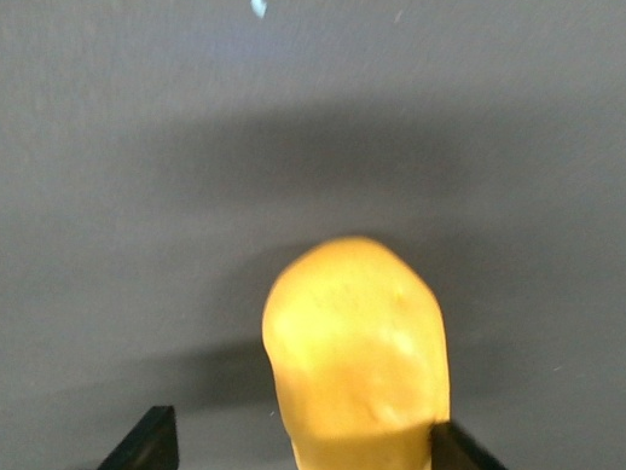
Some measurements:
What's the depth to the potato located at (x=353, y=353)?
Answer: 132 mm.
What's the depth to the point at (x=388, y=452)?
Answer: 133 mm.
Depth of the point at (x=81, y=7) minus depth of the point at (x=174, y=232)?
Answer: -24 mm.
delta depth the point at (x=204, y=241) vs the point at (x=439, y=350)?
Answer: 25 mm.
